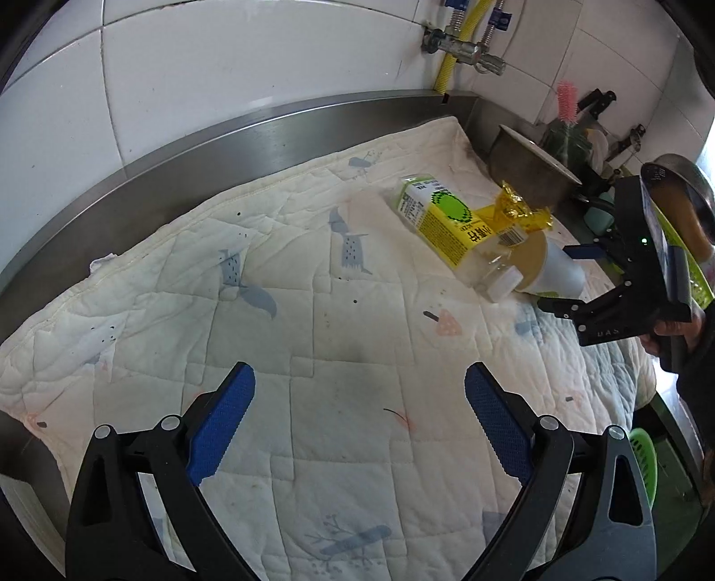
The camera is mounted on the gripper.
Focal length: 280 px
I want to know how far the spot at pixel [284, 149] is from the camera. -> About 0.210m
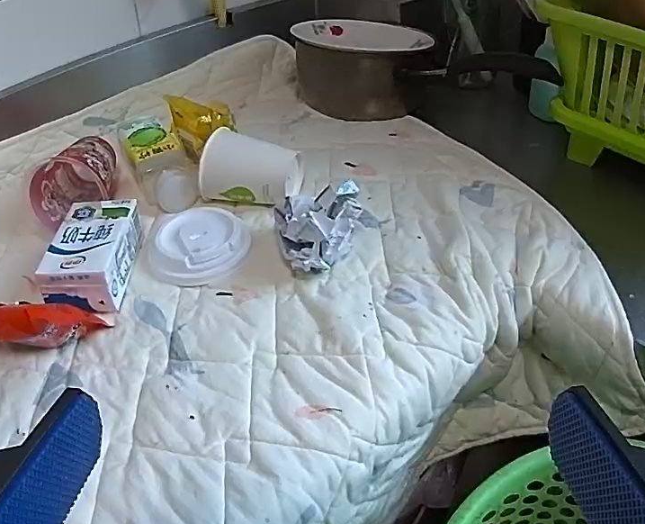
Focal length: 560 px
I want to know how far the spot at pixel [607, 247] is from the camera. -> About 0.466m
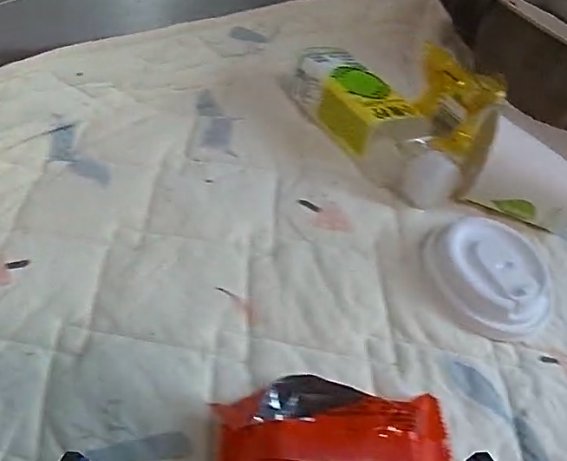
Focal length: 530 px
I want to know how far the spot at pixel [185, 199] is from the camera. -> About 0.333m
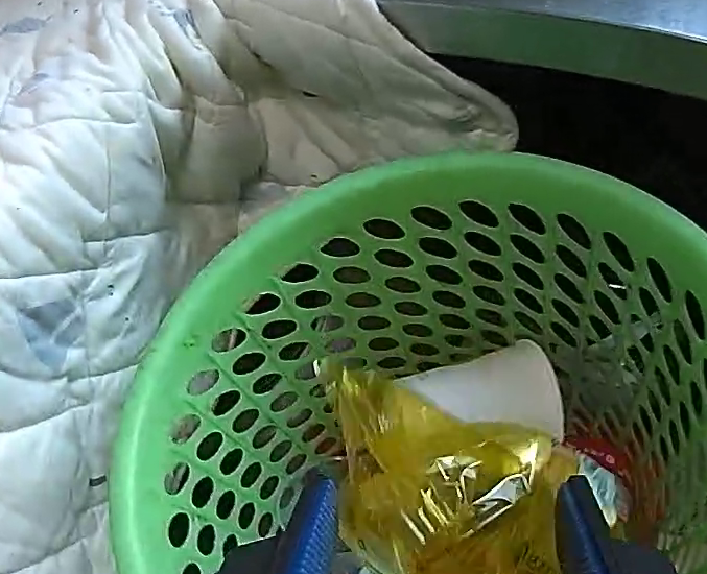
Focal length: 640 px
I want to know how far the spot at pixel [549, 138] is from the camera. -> About 0.333m
